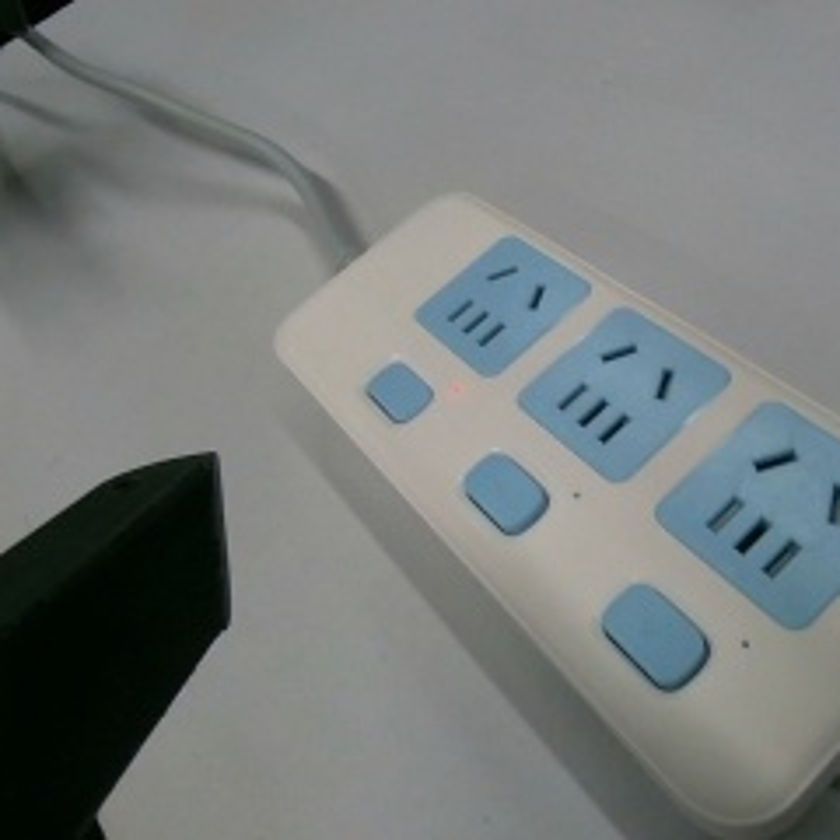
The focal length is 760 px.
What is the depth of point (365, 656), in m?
0.178
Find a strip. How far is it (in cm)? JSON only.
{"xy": [596, 488], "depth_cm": 15.0}
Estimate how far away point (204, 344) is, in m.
0.261
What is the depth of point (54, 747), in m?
0.060
